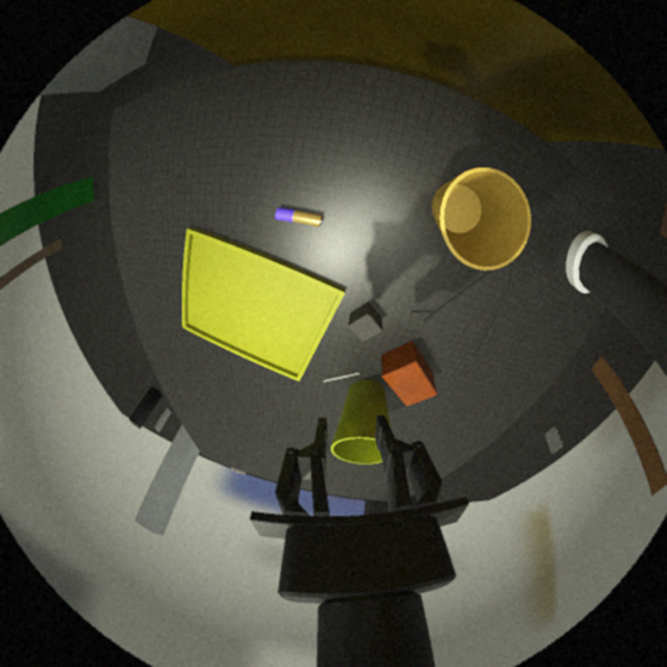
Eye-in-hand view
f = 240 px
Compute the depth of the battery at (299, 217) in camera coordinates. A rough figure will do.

23 cm.

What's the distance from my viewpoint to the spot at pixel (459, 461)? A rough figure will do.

53 cm.

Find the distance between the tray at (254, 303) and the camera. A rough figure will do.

31 cm.

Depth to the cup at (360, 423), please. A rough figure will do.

30 cm.

